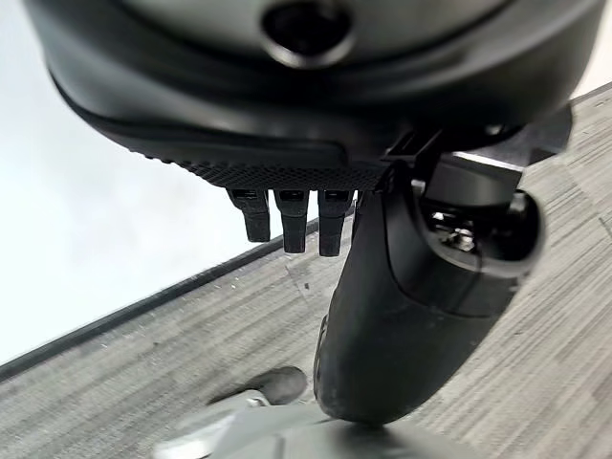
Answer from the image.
Prompt: Measured from the camera, is the spot at x=242, y=84 farther than the spot at x=526, y=307? True or false?
Response: False

Prompt: How far away from the viewer does the spot at x=417, y=216 sit? Measure in inches. Reply in plain English.
Response: Maybe 2 inches.

Prompt: Let me know the depth of the spot at x=26, y=441. Measure in inches. Reply in plain English.
Response: It's roughly 18 inches from the lens.

Prompt: Distance from camera to the spot at x=545, y=334: does it exceed 40 inches? True or false?
Response: False

Prompt: How far away from the viewer does the spot at x=51, y=44 sit? Measure in inches. Reply in plain English.
Response: It's roughly 2 inches from the lens.

Prompt: what is distance of the spot at x=517, y=308 to the camera
Measure in inches. Reply in plain English.
Response: 26 inches.

Prompt: how far is it the spot at x=526, y=307 to the spot at x=26, y=441
Measure in inches. Reply in plain English.
Response: It comes to 39 inches.

